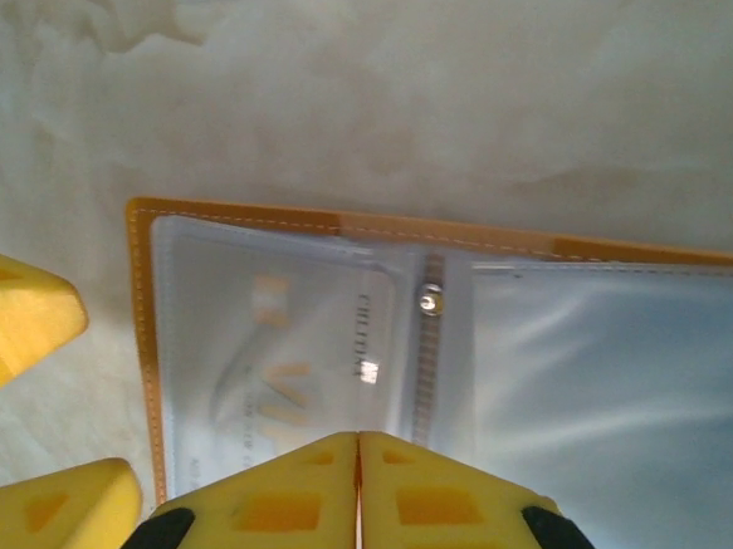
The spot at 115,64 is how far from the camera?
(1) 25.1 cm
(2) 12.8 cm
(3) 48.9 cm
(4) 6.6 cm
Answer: 2
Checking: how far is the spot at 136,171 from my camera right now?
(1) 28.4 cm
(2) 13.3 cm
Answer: 2
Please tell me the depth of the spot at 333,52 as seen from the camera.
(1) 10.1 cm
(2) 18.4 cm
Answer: 1
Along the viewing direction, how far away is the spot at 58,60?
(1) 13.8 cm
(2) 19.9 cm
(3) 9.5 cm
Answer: 1
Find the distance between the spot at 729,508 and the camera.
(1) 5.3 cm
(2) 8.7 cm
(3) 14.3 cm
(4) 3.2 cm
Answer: 2
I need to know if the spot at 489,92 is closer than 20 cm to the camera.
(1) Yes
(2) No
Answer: 1
